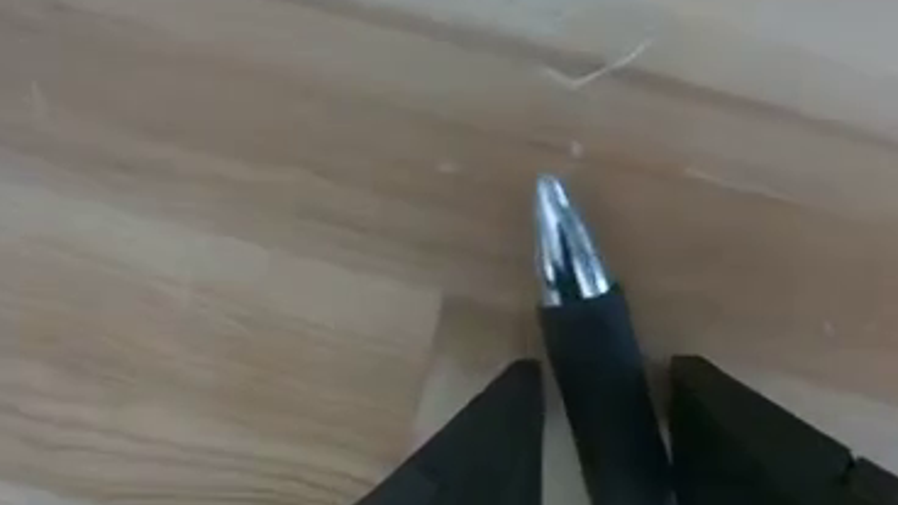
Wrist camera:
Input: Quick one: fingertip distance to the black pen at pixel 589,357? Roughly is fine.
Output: 1 centimetre
